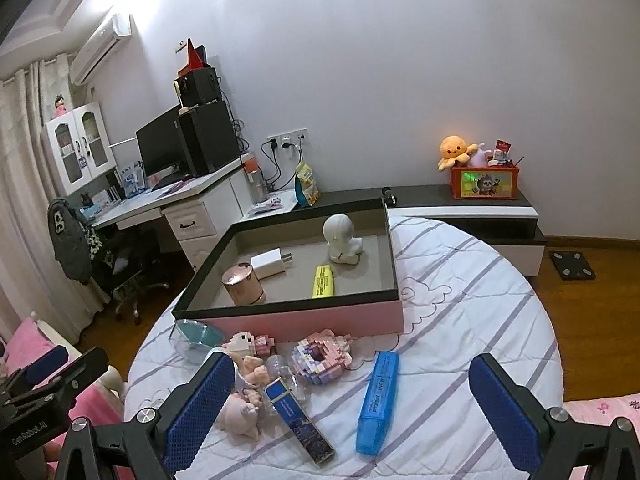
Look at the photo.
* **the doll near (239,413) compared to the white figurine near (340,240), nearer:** The doll
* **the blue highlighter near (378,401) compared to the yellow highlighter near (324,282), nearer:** The blue highlighter
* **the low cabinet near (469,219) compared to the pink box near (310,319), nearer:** The pink box
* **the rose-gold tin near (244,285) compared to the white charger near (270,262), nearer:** The rose-gold tin
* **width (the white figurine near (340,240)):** 0.04 m
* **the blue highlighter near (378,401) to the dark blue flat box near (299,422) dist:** 0.07 m
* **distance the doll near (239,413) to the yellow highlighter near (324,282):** 0.20 m
